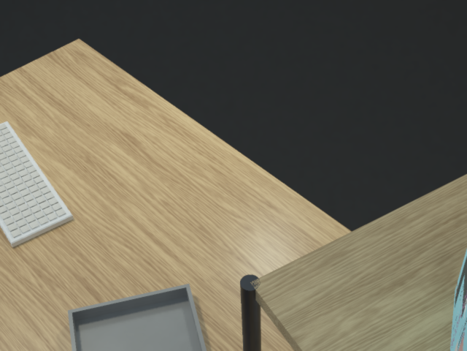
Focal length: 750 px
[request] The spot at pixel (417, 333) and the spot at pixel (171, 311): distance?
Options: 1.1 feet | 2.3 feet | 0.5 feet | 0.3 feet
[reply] 2.3 feet
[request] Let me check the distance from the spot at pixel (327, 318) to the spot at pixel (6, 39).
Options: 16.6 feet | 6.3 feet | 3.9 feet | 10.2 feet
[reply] 10.2 feet
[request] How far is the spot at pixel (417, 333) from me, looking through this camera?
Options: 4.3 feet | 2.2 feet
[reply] 2.2 feet
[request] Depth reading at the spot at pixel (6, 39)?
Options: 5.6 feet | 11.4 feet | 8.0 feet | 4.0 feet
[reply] 11.4 feet
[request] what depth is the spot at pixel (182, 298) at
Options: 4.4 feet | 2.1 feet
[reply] 4.4 feet
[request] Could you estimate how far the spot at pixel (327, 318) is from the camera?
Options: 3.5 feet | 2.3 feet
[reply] 2.3 feet
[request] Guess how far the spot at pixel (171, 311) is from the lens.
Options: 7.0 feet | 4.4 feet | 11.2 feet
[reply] 4.4 feet
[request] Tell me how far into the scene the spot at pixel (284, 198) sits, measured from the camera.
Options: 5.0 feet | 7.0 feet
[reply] 5.0 feet
